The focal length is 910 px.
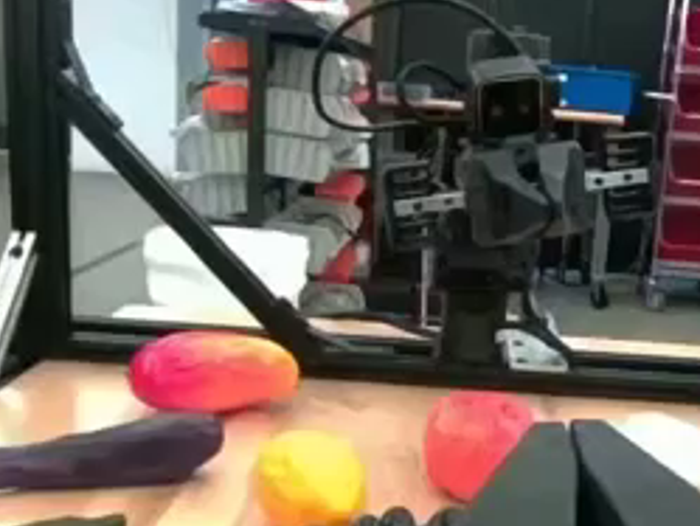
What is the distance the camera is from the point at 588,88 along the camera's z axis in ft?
13.261

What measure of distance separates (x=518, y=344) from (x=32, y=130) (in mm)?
427

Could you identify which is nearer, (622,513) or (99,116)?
(622,513)

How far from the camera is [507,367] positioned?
2.449 feet

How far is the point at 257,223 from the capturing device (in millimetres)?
2815

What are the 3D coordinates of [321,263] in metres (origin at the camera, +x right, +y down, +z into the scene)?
(-0.076, 0.002, 2.890)

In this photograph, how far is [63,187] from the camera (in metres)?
0.768

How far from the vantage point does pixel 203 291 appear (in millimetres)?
2457

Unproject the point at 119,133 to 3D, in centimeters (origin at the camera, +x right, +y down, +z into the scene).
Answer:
(-17.7, -10.1, 75.0)

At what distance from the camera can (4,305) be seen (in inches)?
28.90

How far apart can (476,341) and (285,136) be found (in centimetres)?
205.6

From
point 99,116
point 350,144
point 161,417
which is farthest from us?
point 350,144

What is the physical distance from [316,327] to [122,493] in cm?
27.1

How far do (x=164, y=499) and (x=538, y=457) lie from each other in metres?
0.489

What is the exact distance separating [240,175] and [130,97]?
118.79 inches

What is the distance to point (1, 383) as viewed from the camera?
2.431 ft

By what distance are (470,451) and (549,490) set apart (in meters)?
0.465

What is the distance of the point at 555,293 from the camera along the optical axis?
4.219 metres

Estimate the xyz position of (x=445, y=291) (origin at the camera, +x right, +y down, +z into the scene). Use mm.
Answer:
(82, 24, 758)

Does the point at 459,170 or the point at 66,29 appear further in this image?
the point at 66,29

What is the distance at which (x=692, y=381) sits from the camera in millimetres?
729

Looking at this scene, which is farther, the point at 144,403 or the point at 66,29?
the point at 66,29

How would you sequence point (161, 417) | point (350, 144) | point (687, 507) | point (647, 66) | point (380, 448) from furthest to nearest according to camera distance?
point (647, 66)
point (350, 144)
point (380, 448)
point (161, 417)
point (687, 507)
